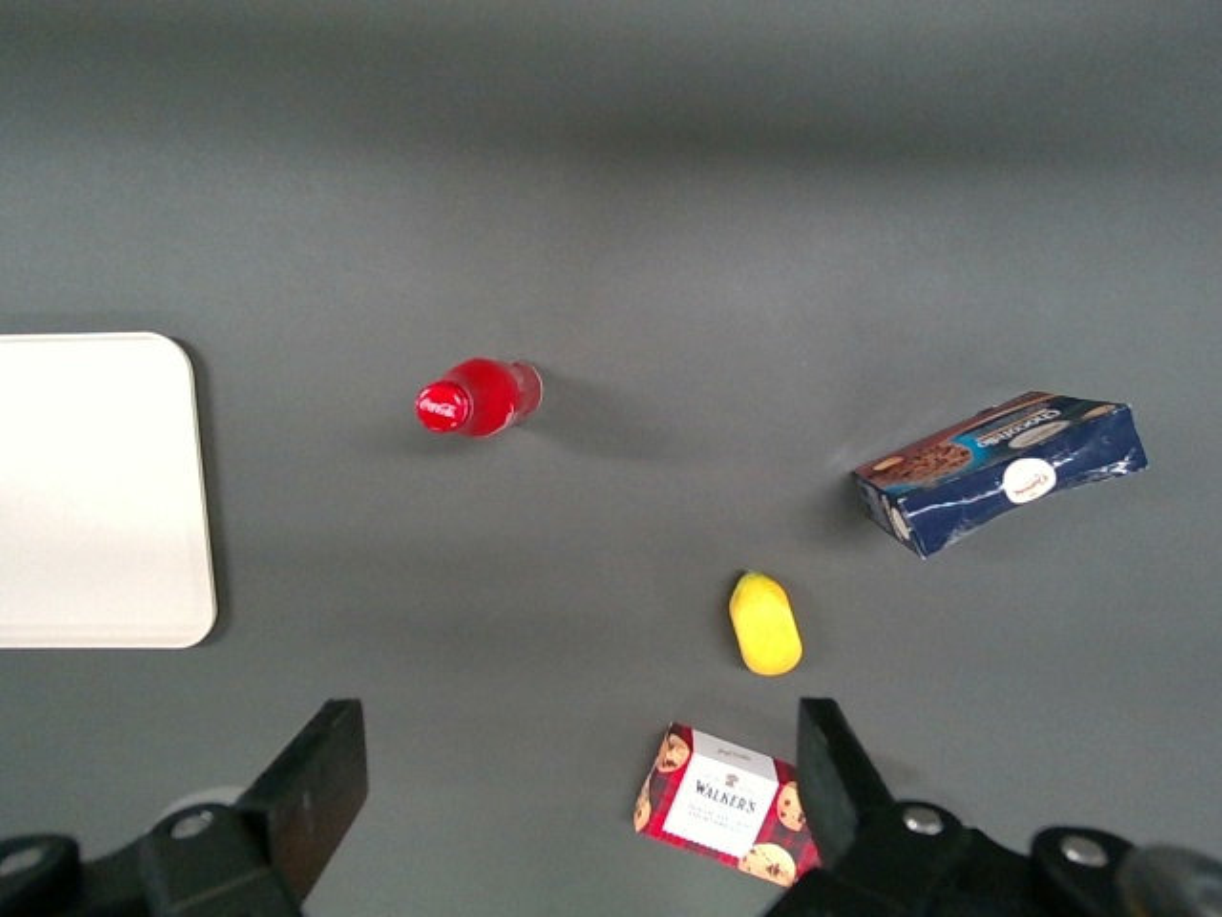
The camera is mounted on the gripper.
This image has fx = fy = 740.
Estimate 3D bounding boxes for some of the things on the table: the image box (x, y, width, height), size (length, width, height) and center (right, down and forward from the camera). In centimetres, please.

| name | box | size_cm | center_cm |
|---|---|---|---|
| red bottle | [416, 357, 126, 80] | [4.9, 4.5, 18.2] | [-7.8, -4.5, 50.5] |

